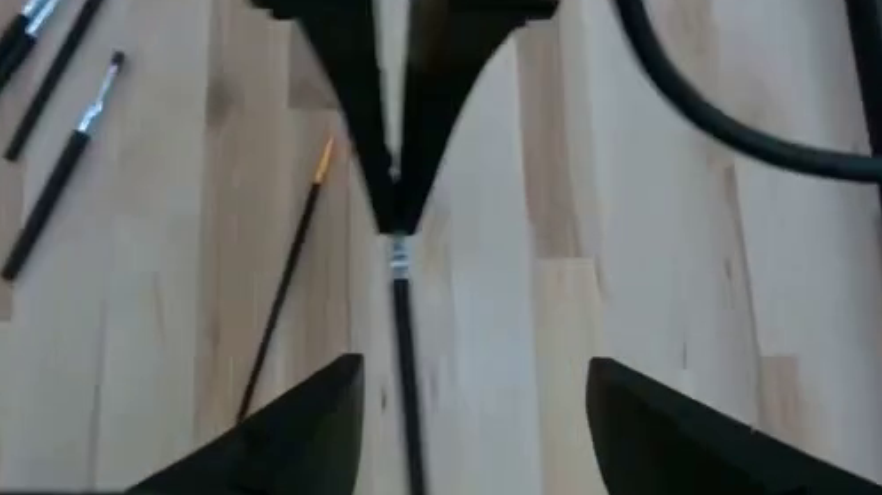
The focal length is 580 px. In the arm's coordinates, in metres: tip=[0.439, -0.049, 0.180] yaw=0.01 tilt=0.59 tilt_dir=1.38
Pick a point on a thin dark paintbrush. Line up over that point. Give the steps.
Thin dark paintbrush: at (80, 137)
Where the gripper would land: (393, 396)
Gap right in the image ≈ -0.164 m
Gap up in the image ≈ 0.129 m
Image right, in the arm's axes = (cos(yaw), sin(yaw)) = (cos(0.01), sin(0.01)) = (1.000, 0.010)
Image up, in the arm's axes = (-sin(yaw), cos(yaw)) = (-0.010, 1.000)
Move = gap right * image right + gap up * image up = -0.164 * (1.000, 0.010) + 0.129 * (-0.010, 1.000) = (-0.165, 0.127) m
New position = tip + move = (0.439, -0.049) + (-0.165, 0.127) = (0.274, 0.078) m
Length of the move = sqrt((-0.165)^2 + 0.127^2) = 0.208 m
Already lined up (within 0.02 m)? 0.208 >= 0.02, so no
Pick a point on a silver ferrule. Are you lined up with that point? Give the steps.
Silver ferrule: at (96, 107)
Where the gripper would land: (393, 396)
Gap right in the image ≈ -0.159 m
Gap up in the image ≈ 0.147 m
Image right, in the arm's axes = (cos(yaw), sin(yaw)) = (cos(0.01), sin(0.01)) = (1.000, 0.010)
Image up, in the arm's axes = (-sin(yaw), cos(yaw)) = (-0.010, 1.000)
Move = gap right * image right + gap up * image up = -0.159 * (1.000, 0.010) + 0.147 * (-0.010, 1.000) = (-0.160, 0.145) m
New position = tip + move = (0.439, -0.049) + (-0.160, 0.145) = (0.279, 0.096) m
Length of the move = sqrt((-0.160)^2 + 0.145^2) = 0.216 m
Lined up (within 0.02 m)? 0.216 >= 0.02, so no
